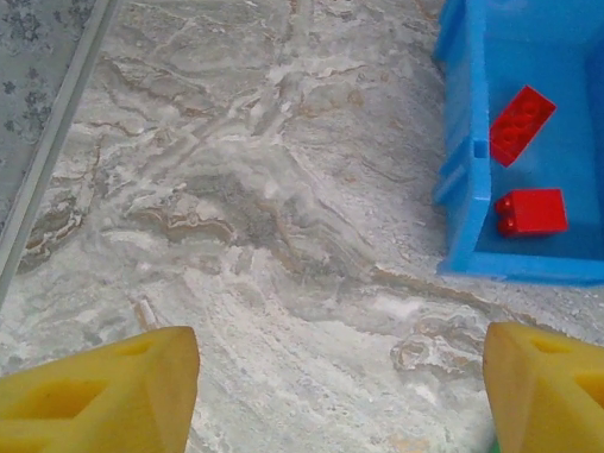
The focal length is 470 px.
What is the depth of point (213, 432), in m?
0.33
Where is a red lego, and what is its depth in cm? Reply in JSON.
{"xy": [526, 114], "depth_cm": 38.3}
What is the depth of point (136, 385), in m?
0.07
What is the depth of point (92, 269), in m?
0.36
